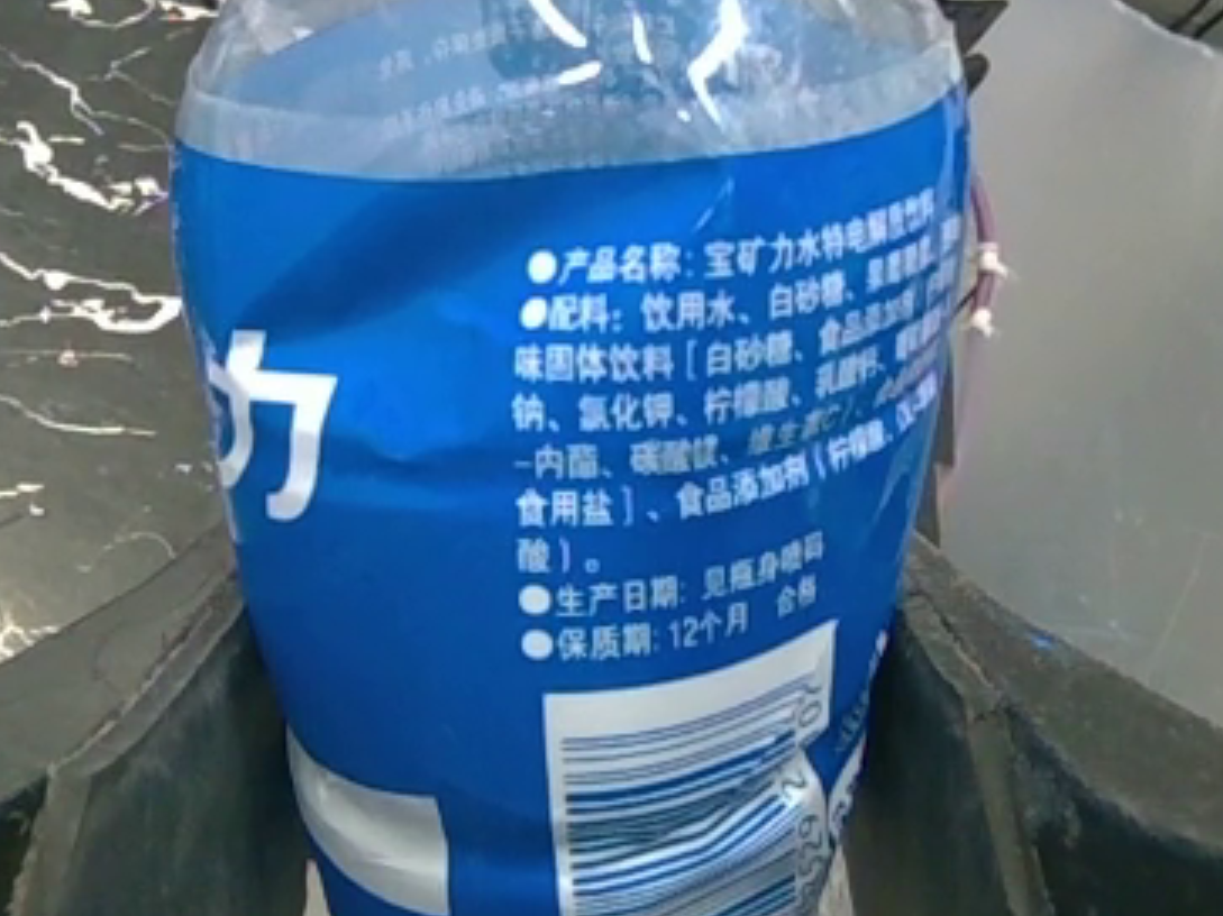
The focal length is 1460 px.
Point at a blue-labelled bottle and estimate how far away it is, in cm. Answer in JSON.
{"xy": [571, 183], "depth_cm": 8.4}
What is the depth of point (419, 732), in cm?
9.6
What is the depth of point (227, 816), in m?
0.103
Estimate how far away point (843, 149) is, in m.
0.088
